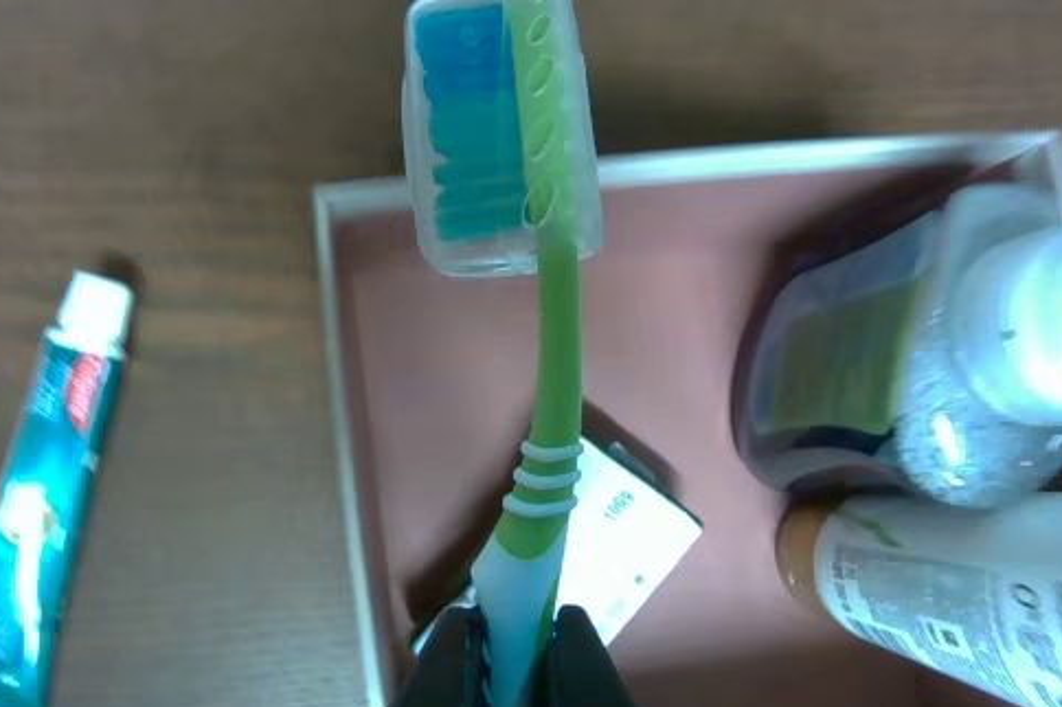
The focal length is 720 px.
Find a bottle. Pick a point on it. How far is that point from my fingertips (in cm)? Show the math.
Where the fingertips would meet: at (491, 649), depth: about 9.5 cm
Bottle: at (992, 332), depth: about 14.6 cm
Forward = object depth - fingertip depth = 14.6 - 9.5 = 5.1 cm
Right of the fingertips: about 10.3 cm
Down from the fingertips: about -4.7 cm
Straight-line distance = sqrt(forward^2 + right^2 + down^2) = sqrt(5.1^2 + 10.3^2 + (-4.7)^2) = 12.4 cm
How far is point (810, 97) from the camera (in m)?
0.273
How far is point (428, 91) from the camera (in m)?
0.097
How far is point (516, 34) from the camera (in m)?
0.094
